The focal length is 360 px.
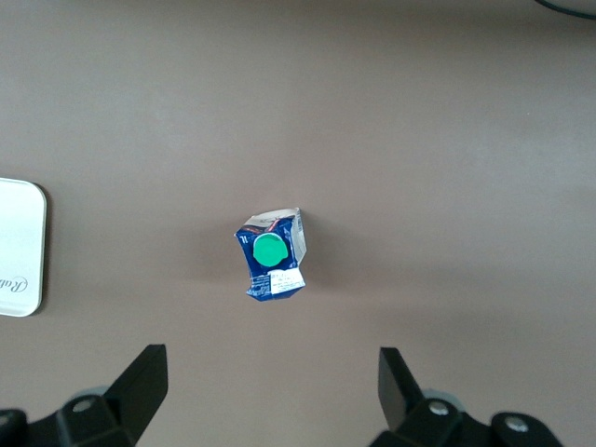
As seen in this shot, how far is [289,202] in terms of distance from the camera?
55.7cm

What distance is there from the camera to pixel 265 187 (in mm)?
555

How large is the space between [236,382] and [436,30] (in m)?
0.629

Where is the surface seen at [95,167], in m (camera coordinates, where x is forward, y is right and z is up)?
(0.558, -0.320, 0.090)

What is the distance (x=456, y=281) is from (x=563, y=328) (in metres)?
0.190

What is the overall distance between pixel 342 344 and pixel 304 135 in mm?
336

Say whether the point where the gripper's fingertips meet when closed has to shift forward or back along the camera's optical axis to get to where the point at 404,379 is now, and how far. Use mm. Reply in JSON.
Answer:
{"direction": "back", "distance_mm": 43}

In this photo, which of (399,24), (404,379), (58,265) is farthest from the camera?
(58,265)

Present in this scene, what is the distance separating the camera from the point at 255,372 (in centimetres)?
59.2

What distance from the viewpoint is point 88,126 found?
551mm

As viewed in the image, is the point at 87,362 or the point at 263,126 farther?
the point at 87,362

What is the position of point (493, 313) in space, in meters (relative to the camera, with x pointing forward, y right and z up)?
(0.569, 0.306, -0.141)

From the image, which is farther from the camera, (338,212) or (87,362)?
(87,362)

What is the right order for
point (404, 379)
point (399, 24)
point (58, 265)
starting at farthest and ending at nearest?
point (58, 265)
point (399, 24)
point (404, 379)

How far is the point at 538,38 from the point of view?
1.700ft

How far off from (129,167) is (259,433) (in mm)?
486

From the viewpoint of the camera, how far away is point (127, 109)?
546 mm

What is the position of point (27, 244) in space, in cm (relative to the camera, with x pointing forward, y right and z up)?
(56.9, -43.5, -3.1)

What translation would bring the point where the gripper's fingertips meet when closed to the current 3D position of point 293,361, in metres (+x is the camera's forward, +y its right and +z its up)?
(0.424, 0.000, -0.164)

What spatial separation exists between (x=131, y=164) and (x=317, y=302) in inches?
14.22

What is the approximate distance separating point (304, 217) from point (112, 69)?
367mm

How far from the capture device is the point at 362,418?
0.596m

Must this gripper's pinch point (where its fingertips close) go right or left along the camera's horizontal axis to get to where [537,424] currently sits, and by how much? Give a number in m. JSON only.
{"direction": "right", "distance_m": 0.075}

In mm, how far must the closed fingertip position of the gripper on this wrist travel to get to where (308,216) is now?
402

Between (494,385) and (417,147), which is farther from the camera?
(494,385)

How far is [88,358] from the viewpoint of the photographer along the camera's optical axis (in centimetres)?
59.8

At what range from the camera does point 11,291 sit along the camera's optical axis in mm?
579
